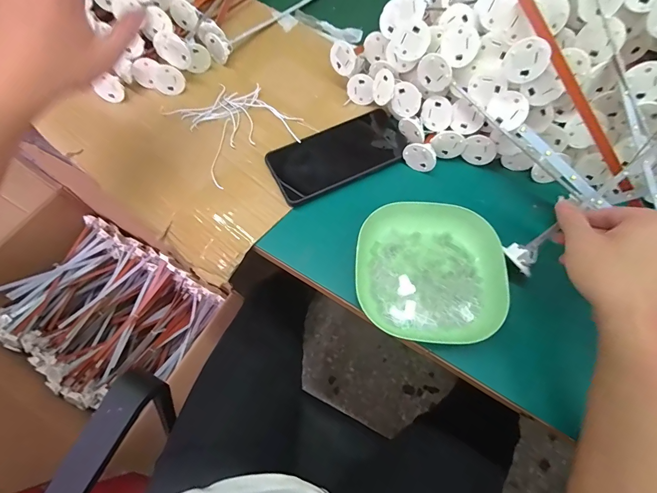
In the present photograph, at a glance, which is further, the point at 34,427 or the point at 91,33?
the point at 34,427

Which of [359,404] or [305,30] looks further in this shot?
[359,404]

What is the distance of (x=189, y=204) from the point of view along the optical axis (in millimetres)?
401

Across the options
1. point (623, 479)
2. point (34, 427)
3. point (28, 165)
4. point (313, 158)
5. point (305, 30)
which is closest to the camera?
point (623, 479)

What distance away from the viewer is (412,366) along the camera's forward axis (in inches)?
40.44

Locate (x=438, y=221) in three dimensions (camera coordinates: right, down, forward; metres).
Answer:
(0.121, -0.027, 0.383)

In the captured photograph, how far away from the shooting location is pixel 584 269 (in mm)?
269

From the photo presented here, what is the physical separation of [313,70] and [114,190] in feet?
1.026

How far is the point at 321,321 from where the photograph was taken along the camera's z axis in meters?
1.072

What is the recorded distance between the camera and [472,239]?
0.375m

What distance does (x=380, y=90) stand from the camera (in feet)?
1.391

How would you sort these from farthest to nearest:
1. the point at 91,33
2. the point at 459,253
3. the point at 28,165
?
the point at 28,165
the point at 459,253
the point at 91,33

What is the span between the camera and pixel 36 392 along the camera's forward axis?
80.7 cm

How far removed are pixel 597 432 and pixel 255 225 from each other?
0.342 metres

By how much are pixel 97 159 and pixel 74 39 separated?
0.196m

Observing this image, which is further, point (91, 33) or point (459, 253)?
point (459, 253)

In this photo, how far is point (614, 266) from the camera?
25.0 centimetres

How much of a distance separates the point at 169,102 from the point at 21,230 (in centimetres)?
73.1

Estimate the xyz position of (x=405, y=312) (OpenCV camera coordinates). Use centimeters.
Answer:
(7.5, 6.4, 33.7)

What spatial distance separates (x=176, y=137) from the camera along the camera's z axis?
0.433 meters

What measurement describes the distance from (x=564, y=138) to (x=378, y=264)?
249 millimetres

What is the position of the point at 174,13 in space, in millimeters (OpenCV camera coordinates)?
(-213, -323, 484)

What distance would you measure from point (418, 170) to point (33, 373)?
100.8 cm
